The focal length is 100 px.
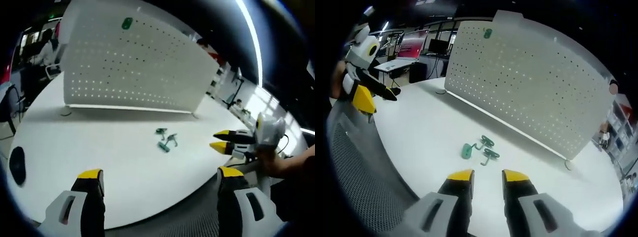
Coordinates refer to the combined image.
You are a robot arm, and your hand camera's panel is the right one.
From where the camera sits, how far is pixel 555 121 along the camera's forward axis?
1.046ft

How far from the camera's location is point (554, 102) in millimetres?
295

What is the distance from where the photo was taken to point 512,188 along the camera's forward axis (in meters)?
0.069

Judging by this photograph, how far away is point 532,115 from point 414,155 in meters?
0.386

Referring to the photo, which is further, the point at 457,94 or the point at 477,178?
the point at 457,94

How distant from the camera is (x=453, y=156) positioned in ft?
0.769

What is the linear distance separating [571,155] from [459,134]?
0.465 meters

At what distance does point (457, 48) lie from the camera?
370 mm

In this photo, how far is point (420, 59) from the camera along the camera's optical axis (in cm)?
185.8

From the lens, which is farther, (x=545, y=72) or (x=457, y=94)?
(x=457, y=94)

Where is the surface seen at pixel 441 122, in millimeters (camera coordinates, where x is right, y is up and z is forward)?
(-146, -5, 313)

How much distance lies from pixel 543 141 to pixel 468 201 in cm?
39.8

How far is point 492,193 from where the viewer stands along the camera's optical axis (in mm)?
186

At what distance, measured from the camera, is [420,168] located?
17.5 cm

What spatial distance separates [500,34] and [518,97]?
0.246 metres

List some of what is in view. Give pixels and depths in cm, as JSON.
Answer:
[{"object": "green hooks", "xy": [491, 154], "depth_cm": 26.6}, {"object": "pegboard", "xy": [529, 84], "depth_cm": 31.2}]

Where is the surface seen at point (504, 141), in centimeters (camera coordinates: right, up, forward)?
(5.8, -6.8, 33.4)

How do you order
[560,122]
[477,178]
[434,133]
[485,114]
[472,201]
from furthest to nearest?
[485,114] → [560,122] → [434,133] → [477,178] → [472,201]
